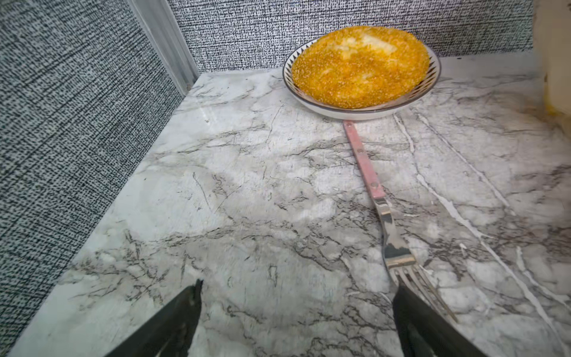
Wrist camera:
the point at (x=157, y=288) depth (from camera) (cm) = 16.6
point-to-point distance the point at (x=254, y=266)–the point at (x=478, y=13) (cm) = 47.7
closer to viewer the point at (x=271, y=234) vs the point at (x=164, y=114) = point at (x=271, y=234)
the point at (x=497, y=302)–the point at (x=271, y=234) distance (cm) = 17.0
the point at (x=164, y=114) / the point at (x=157, y=288) distance (cm) = 29.4
the point at (x=254, y=266) depth estimate (cm) = 16.7
